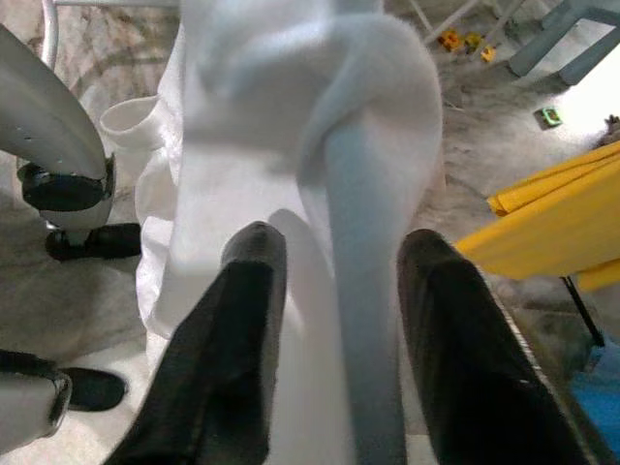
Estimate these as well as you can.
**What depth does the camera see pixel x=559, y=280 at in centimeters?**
110 cm

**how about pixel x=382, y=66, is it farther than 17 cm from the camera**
Nope

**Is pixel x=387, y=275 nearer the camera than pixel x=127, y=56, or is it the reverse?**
Pixel x=387, y=275

